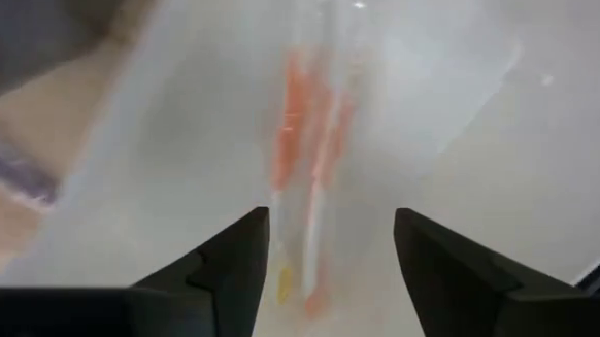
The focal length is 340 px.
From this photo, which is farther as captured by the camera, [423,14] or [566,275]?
[566,275]

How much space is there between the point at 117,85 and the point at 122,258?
89 millimetres

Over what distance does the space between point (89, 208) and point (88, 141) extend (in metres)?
0.034

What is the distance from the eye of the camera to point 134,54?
134 mm

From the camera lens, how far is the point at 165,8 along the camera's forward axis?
0.420ft

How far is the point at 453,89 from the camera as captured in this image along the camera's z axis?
151 millimetres

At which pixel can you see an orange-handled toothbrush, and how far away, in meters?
[289,142], 0.155 meters

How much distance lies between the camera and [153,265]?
0.176 meters

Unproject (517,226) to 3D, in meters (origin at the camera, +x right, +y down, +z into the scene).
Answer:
(0.124, 0.033, 0.190)

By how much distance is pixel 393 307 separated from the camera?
0.204 metres

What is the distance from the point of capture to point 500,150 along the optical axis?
0.167 m

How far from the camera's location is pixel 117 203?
0.160 m

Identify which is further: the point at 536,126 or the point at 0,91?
the point at 536,126

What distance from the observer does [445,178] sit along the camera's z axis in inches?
6.69

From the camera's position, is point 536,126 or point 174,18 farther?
point 536,126

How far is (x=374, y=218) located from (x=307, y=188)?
1.59 inches

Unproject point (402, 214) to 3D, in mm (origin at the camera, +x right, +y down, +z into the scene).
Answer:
(31, 14, 100)
